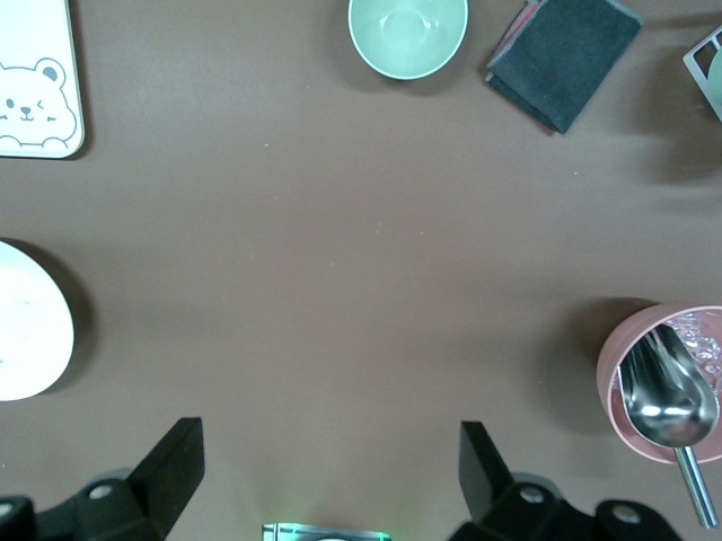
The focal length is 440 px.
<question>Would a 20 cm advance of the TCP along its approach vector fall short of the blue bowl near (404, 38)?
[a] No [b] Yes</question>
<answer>[b] Yes</answer>
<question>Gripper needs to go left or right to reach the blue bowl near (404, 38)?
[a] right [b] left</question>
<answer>[a] right</answer>
